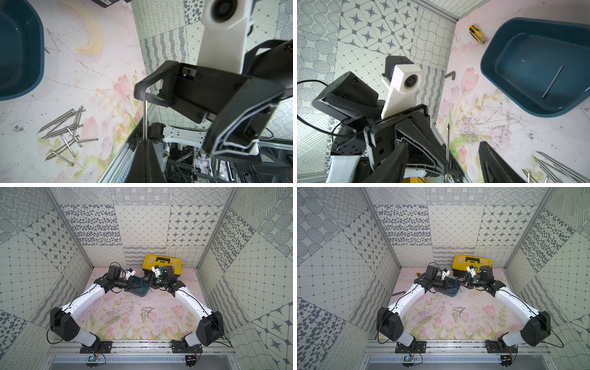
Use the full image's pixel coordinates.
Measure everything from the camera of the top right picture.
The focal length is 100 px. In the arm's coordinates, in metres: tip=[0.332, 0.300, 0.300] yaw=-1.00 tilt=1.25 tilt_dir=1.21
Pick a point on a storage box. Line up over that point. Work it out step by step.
Storage box: pixel (491, 52)
Spot straight below the gripper: (556, 141)
Gap right in the image ≈ -0.065 m
Gap up in the image ≈ 0.254 m
Image right, in the arm's axes = (cos(yaw), sin(yaw)) = (cos(-1.00), sin(-1.00)) = (0.540, -0.841)
Image up, in the arm's axes = (-sin(yaw), cos(yaw)) = (0.841, 0.540)
Move = gap right · image right + gap up · image up = -0.065 · (0.540, -0.841) + 0.254 · (0.841, 0.540) = (0.179, 0.192) m
Goal = tip + move = (0.332, 0.300) + (0.179, 0.192) = (0.511, 0.492) m
Distance to move = √(0.179² + 0.192²) = 0.262 m
Lined up to begin with (within 0.02 m)? 0.262 ≥ 0.02, so no
